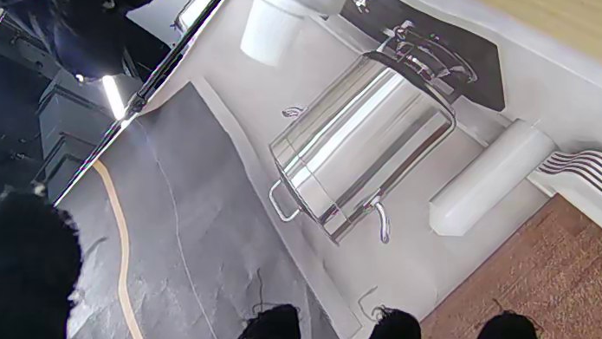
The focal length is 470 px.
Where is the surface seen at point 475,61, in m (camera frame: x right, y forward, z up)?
(0.239, 0.630, 0.148)

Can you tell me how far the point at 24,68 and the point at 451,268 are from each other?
5413 mm

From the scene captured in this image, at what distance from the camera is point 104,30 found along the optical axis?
0.200 meters

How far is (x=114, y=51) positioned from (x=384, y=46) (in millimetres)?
617

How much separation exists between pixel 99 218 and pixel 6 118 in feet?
13.848

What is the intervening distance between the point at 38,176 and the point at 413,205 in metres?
4.749

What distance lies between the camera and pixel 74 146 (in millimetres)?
4368

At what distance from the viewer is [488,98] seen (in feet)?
1.952

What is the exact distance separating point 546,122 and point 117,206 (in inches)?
36.49

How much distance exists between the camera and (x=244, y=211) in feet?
2.640

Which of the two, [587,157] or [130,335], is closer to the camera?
[587,157]

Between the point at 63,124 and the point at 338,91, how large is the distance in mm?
4286

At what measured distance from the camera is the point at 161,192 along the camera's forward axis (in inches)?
39.92

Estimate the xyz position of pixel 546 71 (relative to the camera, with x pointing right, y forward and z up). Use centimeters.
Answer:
(30.0, 55.5, 11.9)

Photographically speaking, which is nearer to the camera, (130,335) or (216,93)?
(130,335)

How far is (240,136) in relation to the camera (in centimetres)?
91.5

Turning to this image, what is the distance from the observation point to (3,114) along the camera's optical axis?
4645 millimetres

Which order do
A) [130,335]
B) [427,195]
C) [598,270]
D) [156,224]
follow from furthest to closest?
[156,224] → [130,335] → [427,195] → [598,270]

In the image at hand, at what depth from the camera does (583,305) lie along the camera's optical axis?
444mm

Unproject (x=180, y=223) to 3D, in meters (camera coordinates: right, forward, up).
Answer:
(-0.226, 0.922, -0.102)

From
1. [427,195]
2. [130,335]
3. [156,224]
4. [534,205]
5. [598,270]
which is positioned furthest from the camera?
[156,224]

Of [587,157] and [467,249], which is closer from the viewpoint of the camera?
[587,157]

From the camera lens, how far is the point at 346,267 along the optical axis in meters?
0.622
